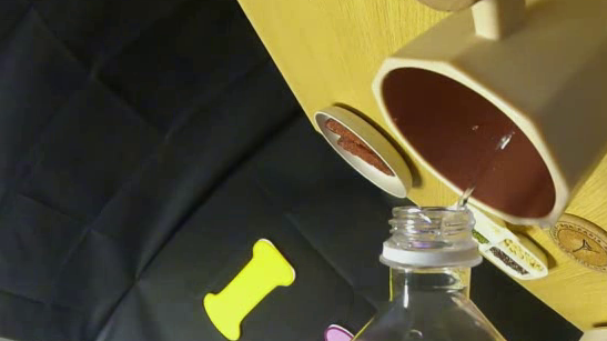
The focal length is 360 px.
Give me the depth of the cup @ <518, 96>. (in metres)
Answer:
About 0.084 m
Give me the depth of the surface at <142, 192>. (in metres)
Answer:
About 1.067 m
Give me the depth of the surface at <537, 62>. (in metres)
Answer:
About 0.088 m
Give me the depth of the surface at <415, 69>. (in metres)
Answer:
About 0.131 m
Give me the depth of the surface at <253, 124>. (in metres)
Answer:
About 1.154 m
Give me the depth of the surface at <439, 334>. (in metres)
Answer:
About 0.092 m
